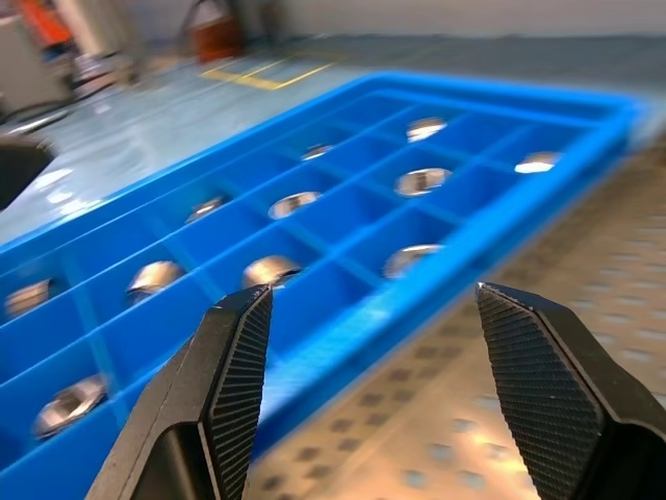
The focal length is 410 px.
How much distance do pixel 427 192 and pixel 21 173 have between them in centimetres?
20.0

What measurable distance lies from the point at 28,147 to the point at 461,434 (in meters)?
0.20

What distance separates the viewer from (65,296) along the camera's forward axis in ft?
0.77

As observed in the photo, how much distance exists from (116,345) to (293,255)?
0.11 m

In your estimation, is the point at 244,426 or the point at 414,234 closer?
the point at 244,426

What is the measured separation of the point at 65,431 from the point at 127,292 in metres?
0.09

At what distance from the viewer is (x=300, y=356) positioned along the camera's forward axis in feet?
0.49

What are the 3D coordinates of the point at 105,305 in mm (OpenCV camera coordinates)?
(-135, 33, 248)

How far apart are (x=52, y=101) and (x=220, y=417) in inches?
41.65

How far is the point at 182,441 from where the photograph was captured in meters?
0.06

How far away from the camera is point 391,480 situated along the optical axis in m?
0.17

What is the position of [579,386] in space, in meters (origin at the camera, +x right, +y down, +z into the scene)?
(0.040, 0.022, 0.065)

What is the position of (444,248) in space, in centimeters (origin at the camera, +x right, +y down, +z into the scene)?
(5.1, -0.1, 18.0)

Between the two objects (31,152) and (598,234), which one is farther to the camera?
(598,234)

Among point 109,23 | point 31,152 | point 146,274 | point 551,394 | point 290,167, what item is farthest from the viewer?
point 109,23

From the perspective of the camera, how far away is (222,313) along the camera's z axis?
0.08 m

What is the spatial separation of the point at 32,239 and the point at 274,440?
215 mm

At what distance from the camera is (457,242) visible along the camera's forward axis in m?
0.18

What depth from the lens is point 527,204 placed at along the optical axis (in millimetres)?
197

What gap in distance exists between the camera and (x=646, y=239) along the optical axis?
0.24 meters

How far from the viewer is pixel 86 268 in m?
0.28

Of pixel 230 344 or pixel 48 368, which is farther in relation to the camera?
pixel 48 368

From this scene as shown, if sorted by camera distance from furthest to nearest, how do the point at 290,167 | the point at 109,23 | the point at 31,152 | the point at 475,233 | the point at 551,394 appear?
the point at 109,23 > the point at 290,167 > the point at 475,233 > the point at 31,152 > the point at 551,394
